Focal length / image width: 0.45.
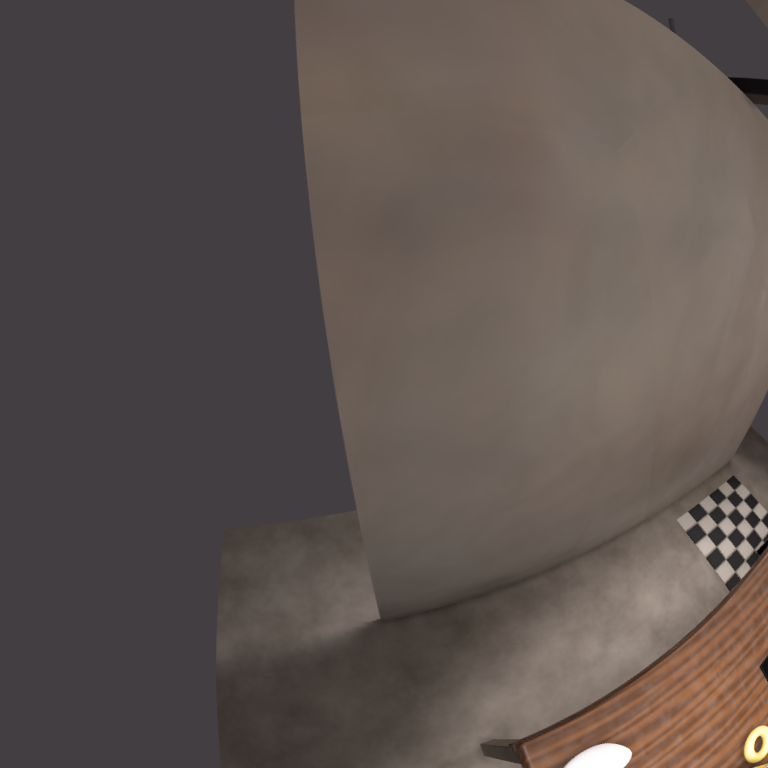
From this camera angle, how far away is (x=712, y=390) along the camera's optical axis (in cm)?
116.0

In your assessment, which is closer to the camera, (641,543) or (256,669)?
(256,669)

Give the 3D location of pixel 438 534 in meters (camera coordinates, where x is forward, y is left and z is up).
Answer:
(1.102, -0.186, -0.515)

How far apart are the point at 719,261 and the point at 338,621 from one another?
230.2 cm

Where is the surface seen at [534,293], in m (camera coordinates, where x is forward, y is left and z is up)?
(0.694, -0.329, 0.198)

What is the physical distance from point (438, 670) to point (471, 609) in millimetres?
376

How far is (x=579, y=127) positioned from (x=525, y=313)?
44.5 cm

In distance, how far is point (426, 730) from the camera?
3.188 feet

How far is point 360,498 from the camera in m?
0.91

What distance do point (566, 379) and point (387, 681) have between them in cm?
151.9

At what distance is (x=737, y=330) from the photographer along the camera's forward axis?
3.255 feet

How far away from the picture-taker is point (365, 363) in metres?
0.70

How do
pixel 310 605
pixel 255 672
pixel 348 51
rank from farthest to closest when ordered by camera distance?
pixel 310 605, pixel 255 672, pixel 348 51

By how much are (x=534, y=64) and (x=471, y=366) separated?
26.65 inches

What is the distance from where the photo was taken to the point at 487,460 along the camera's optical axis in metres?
0.94

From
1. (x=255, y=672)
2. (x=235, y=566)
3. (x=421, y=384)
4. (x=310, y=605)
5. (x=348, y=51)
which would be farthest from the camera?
(x=235, y=566)

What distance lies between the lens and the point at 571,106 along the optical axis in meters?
0.48

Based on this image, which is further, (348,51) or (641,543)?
(641,543)

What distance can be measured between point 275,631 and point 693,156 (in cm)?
257.4

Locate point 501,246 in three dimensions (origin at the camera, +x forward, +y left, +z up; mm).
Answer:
(623, -232, 272)

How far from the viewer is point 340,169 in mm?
495

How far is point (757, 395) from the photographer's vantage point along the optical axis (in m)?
1.48

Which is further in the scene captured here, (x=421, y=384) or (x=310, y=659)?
(x=310, y=659)
